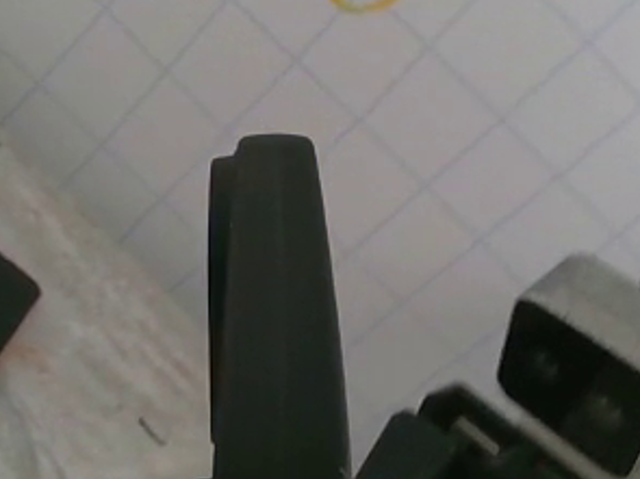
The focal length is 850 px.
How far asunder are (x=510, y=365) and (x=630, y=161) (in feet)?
1.648

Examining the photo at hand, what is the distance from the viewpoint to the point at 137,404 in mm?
576

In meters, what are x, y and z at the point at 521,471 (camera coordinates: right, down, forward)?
(0.055, 0.063, 0.237)

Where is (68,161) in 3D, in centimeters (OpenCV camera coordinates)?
(-22.5, -7.0, 74.7)

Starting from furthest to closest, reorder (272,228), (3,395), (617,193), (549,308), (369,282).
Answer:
(369,282)
(617,193)
(3,395)
(549,308)
(272,228)

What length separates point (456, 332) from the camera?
746 mm

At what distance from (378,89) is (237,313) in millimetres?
622

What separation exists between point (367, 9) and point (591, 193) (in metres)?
0.230

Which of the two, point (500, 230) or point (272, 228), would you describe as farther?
point (500, 230)

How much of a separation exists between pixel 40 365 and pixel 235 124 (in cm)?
27.7

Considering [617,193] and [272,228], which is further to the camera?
[617,193]

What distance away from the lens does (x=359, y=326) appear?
0.757 m

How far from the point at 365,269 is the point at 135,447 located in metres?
0.273

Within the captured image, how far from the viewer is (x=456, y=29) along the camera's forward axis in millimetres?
664

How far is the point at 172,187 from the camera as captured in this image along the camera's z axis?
740 millimetres

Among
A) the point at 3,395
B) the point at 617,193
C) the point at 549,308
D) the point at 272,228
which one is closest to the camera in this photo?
the point at 272,228

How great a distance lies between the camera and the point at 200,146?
725 mm

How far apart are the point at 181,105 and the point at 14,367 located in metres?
0.288

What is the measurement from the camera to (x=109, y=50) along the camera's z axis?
0.708m

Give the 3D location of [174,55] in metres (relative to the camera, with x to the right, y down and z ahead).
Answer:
(-0.121, -0.154, 0.701)

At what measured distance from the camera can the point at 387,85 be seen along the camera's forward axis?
26.98 inches

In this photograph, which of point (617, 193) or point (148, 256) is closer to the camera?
point (617, 193)

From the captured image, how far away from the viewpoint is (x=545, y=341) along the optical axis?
0.211m
